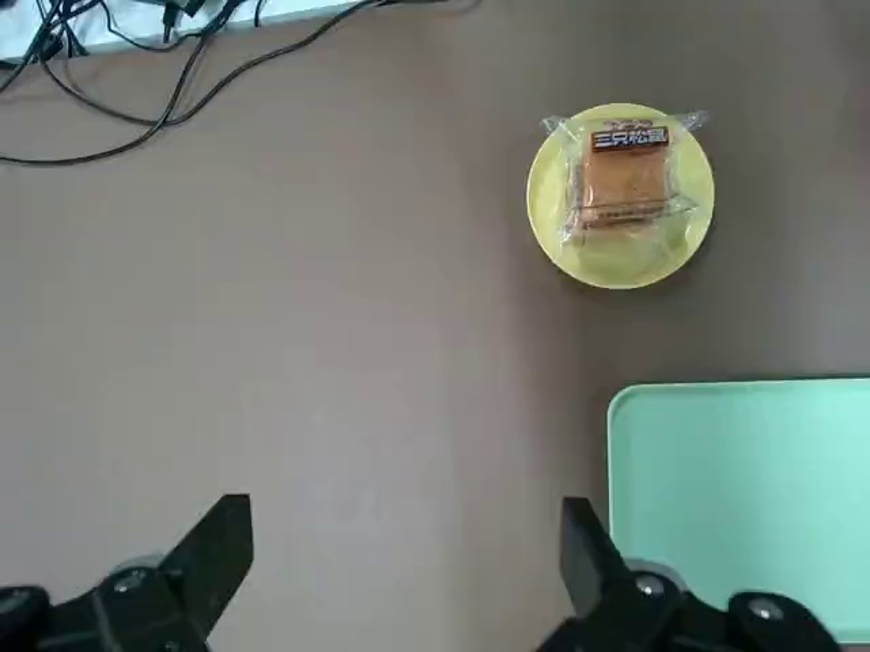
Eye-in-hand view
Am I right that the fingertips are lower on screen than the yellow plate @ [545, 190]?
yes

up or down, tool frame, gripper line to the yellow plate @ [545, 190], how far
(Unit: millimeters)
147 mm up

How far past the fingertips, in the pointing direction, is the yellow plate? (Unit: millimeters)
about 409 mm

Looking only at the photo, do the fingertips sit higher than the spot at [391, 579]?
yes

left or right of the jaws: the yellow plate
right

